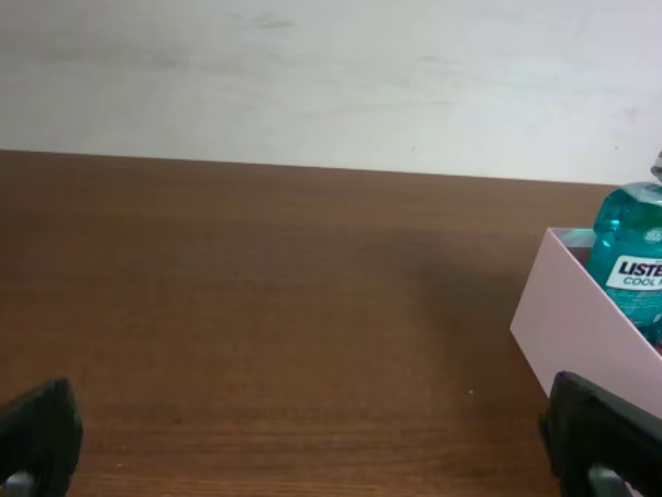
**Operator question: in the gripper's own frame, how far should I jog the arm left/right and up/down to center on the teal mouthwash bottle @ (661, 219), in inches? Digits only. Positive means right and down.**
7.9, 1.8

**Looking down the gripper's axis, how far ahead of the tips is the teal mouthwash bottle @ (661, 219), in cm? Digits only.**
18.2

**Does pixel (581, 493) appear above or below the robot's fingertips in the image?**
below

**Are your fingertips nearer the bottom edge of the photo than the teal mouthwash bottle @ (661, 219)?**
yes

